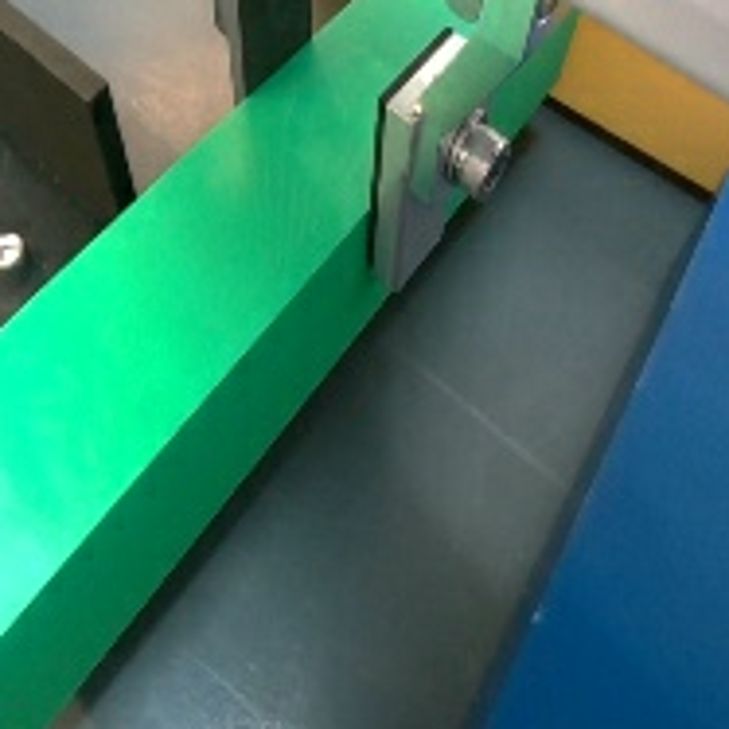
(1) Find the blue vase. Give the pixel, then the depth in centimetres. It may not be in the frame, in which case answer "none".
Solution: none
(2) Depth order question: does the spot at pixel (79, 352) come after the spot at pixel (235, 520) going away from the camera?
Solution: No.
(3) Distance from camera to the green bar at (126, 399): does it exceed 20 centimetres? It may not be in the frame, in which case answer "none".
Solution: No.
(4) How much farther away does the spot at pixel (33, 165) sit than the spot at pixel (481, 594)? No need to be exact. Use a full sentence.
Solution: The spot at pixel (33, 165) sits deeper in the scene than the spot at pixel (481, 594), by 3 centimetres.
